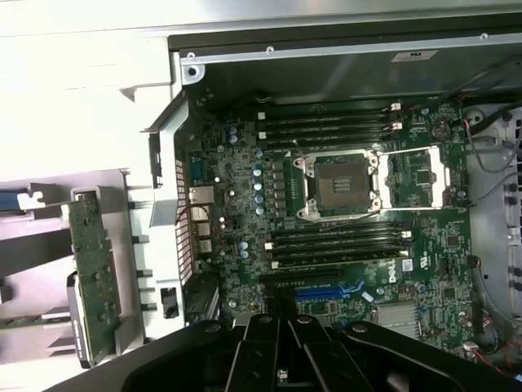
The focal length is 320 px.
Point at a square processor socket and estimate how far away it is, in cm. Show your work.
Location: (341, 183)
Opposite edges: (317, 186), (369, 183)
Span in the image = √((369 − 317)² + (186 − 183)²) = 52 px
Physical span ≈ 5.8 cm
Depth = focal length × physical span / span in the image = 320 × 5.8 / 52 = 35.7 cm
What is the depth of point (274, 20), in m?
0.20
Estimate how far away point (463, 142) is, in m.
0.36
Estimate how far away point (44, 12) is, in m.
0.19
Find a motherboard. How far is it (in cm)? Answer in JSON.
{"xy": [329, 207], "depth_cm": 35.1}
